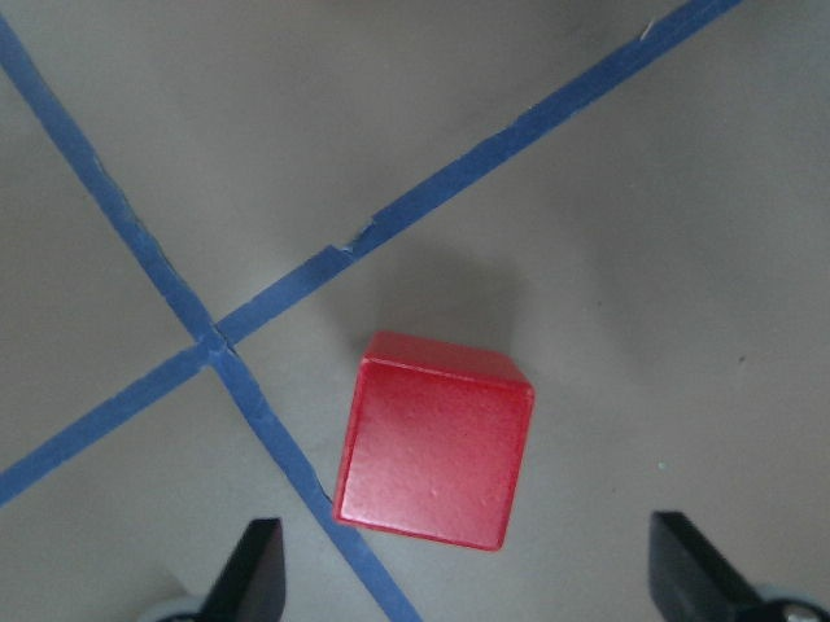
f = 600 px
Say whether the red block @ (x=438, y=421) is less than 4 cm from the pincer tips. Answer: Yes.
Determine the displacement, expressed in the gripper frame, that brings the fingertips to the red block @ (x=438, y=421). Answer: Left 0.6 cm / up 2.6 cm / forward 0.9 cm.
